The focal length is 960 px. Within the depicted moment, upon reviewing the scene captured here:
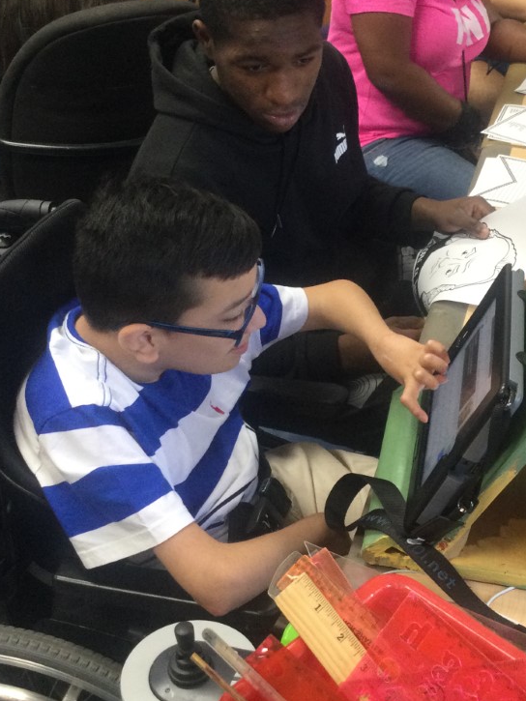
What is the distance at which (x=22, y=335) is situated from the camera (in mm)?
1070

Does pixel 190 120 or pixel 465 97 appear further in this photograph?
pixel 465 97

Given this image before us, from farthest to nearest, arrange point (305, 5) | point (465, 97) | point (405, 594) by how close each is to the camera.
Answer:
point (465, 97) → point (305, 5) → point (405, 594)

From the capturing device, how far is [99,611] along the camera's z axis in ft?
3.78

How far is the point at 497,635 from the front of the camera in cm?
75

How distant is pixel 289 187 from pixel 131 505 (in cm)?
69

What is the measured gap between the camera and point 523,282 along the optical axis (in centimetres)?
117

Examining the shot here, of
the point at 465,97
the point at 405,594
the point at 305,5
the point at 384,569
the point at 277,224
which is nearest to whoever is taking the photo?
the point at 405,594

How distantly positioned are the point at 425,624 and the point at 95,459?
16.7 inches

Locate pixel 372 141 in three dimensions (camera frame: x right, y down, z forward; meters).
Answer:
(0.24, -0.45, 2.04)

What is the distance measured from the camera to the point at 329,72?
1.60 meters

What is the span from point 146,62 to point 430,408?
98 cm

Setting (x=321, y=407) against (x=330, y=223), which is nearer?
(x=321, y=407)

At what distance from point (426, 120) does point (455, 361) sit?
103cm

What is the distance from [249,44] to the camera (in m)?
1.32

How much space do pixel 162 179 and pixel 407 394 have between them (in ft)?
1.28

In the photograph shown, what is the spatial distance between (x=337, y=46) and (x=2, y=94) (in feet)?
2.42

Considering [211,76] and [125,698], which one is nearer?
[125,698]

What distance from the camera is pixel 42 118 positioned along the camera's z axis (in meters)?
1.80

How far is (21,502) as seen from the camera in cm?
112

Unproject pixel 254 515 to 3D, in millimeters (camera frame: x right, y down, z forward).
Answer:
(-9, 207, 1228)

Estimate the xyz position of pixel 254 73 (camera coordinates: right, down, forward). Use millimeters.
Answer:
(-12, -394, 1344)

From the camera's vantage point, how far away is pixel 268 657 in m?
0.70
